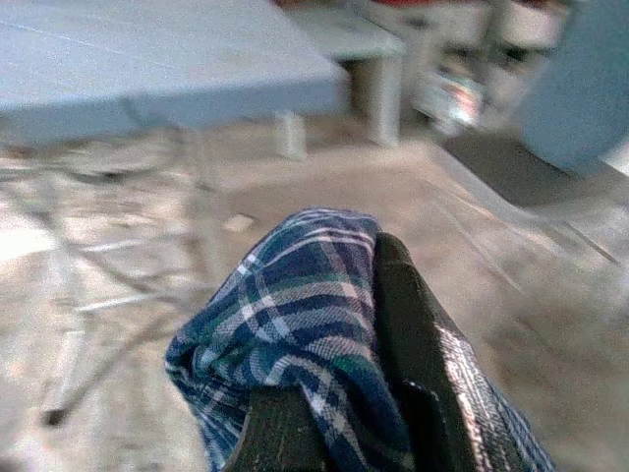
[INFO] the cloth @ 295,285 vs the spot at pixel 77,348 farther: The spot at pixel 77,348
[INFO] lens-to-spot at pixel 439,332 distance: 66 mm
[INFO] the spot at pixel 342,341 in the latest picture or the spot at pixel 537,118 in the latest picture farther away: The spot at pixel 537,118 in the latest picture
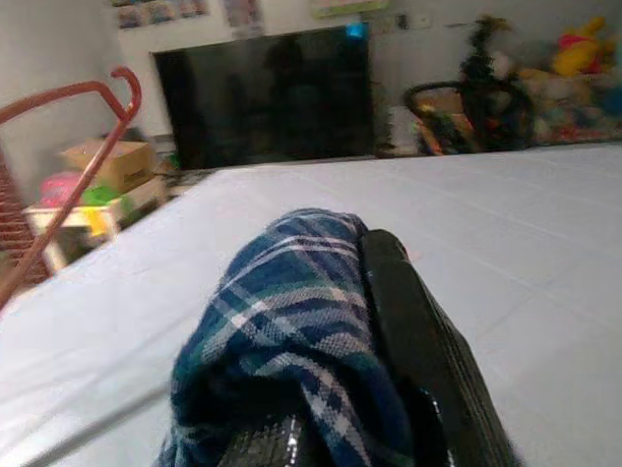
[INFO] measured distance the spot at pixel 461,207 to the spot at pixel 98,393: 478 mm
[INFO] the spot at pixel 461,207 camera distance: 572 mm
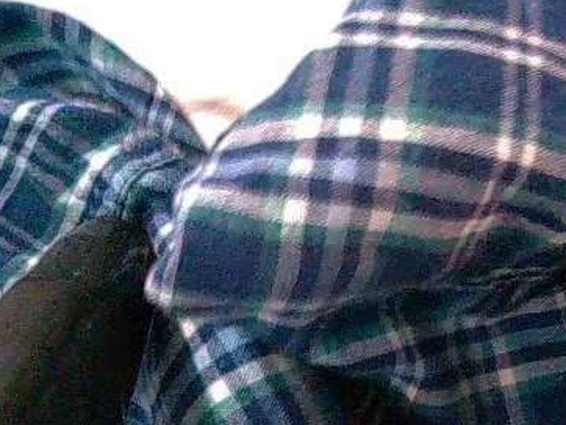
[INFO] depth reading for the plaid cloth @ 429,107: 65 mm
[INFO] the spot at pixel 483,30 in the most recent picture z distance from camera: 67 mm
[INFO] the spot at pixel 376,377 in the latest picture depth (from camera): 86 mm
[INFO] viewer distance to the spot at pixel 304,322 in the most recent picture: 75 mm
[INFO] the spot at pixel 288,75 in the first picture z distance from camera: 441 mm
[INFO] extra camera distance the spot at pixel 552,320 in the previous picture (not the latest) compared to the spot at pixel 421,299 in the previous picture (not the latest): 266 mm
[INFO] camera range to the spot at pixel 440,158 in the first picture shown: 964 mm
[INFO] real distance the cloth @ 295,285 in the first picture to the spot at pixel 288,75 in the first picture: 413 mm
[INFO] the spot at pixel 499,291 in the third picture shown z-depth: 89 mm
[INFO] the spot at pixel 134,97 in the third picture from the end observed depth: 411 mm
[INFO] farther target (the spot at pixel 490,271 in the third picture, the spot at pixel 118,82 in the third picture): The spot at pixel 118,82 in the third picture
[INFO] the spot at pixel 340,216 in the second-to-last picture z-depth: 97 mm
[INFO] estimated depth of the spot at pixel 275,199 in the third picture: 65 mm
